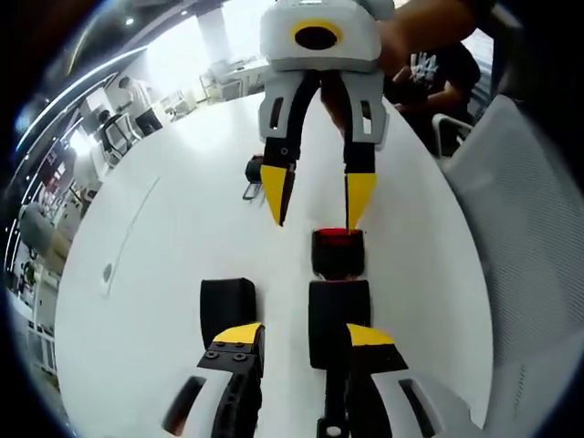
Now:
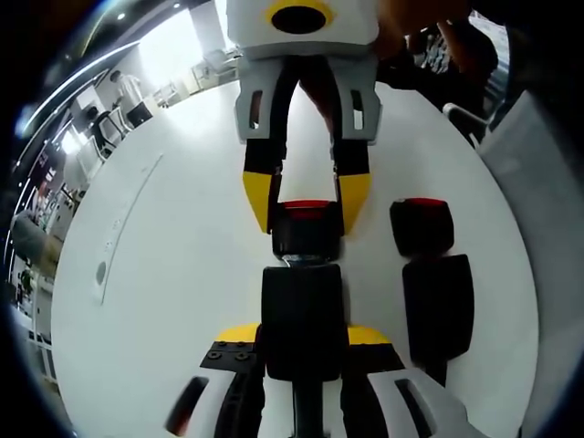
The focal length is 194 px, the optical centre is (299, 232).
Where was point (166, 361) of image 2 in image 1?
[148, 337]
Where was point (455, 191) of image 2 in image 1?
[392, 216]
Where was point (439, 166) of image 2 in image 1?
[381, 192]
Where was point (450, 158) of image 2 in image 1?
[399, 182]
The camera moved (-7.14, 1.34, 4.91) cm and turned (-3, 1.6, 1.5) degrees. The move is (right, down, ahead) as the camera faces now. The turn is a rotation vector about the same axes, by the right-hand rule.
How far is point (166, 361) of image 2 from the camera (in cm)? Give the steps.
Same point in image 1: (148, 337)
Lens distortion: too large to triangulate
Estimated depth: about 11.0 cm
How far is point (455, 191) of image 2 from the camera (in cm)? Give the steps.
Same point in image 1: (392, 216)
Lens distortion: too large to triangulate
Estimated depth: about 15.9 cm
